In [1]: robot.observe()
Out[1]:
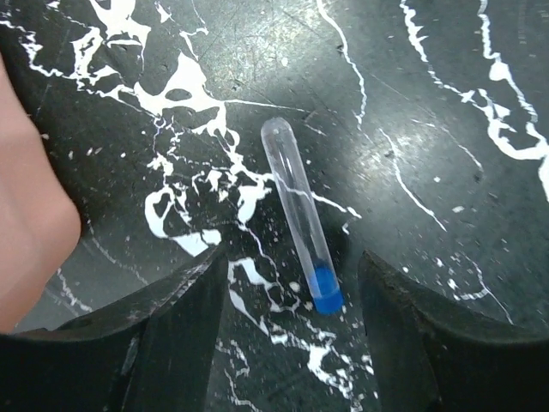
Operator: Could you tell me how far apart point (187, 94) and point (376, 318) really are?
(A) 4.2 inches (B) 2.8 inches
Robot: (A)
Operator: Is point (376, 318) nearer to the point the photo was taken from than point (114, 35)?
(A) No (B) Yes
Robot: (B)
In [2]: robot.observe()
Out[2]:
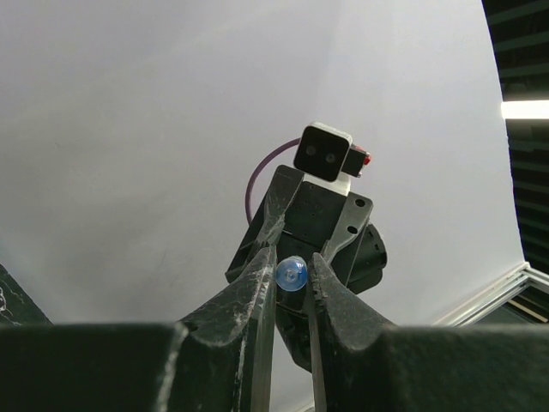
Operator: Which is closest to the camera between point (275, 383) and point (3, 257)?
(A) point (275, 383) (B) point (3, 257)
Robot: (B)
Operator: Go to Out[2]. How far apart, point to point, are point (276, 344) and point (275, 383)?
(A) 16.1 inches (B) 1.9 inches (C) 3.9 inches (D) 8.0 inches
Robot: (C)
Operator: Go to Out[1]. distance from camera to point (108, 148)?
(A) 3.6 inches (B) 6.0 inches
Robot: (B)
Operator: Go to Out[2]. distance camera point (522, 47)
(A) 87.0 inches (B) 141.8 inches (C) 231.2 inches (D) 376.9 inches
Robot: (A)
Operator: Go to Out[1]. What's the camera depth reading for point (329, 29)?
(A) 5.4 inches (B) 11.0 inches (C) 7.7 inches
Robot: (A)
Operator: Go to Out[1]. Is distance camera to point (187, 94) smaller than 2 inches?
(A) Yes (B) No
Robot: (B)
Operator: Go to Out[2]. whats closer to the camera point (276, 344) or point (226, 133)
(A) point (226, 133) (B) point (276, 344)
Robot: (A)
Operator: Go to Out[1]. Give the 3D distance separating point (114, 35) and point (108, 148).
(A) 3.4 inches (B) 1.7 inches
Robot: (B)
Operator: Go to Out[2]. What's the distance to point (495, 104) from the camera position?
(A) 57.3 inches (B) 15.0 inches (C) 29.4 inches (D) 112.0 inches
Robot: (C)
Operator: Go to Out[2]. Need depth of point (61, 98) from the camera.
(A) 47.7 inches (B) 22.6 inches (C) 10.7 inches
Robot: (B)
